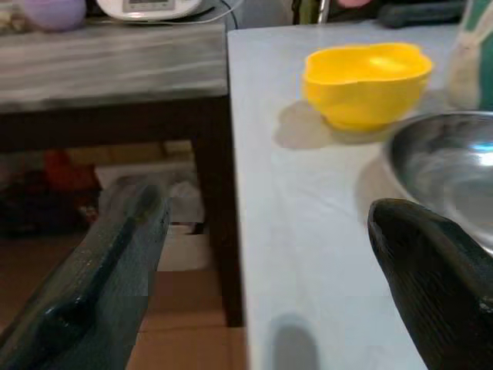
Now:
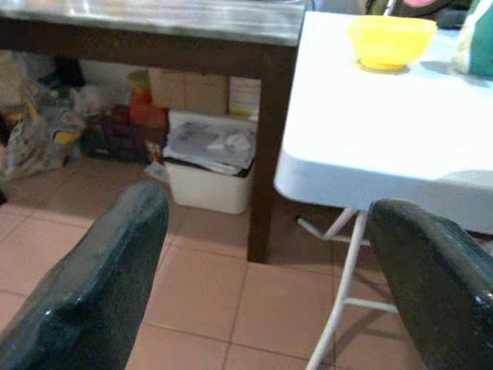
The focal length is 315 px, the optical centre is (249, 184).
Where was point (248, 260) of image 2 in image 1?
[228, 326]
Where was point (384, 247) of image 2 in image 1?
on the gripper
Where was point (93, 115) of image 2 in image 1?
[3, 188]
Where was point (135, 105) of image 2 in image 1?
[52, 167]
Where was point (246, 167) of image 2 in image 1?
[201, 221]
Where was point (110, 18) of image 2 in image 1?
out of view
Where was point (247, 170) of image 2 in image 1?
[203, 224]
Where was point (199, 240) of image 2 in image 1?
[166, 317]
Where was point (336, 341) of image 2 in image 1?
out of view
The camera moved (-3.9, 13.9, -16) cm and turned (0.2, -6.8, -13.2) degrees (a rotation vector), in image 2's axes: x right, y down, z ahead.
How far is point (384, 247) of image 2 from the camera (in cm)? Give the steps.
In image 1: it moves with the camera, so can't triangulate
Depth by eye ≈ 9.4 cm
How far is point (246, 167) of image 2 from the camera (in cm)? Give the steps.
In image 1: (201, 221)
Lens distortion: small
Without the rotation = (201, 221) rotated by (-0.2, 6.8, 13.2) degrees = (231, 214)
Disparity in y = 214 - 167 = 47 px
Pixels from centre = 214 - 184 = 30 px
Depth = (focal length · move down - pixels from centre · move ahead) / disparity = (315 · 13.9 - 30 · (-16)) / 47 = (4378.5 - (-480)) / 47 = 4858.5 / 47 = 103.4 cm
